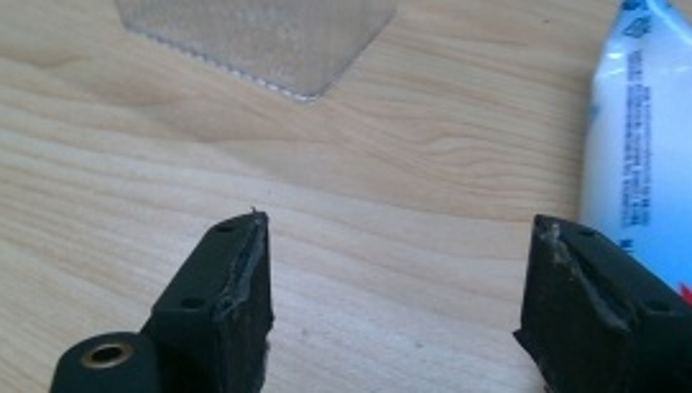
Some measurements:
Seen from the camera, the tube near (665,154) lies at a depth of 159 millimeters.
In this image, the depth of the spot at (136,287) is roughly 169 millimeters.
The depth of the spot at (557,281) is 88 millimeters.
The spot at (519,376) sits 154 millimeters from the camera.
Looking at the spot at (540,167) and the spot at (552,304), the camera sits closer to the spot at (552,304).
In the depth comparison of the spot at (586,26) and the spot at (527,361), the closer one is the spot at (527,361).
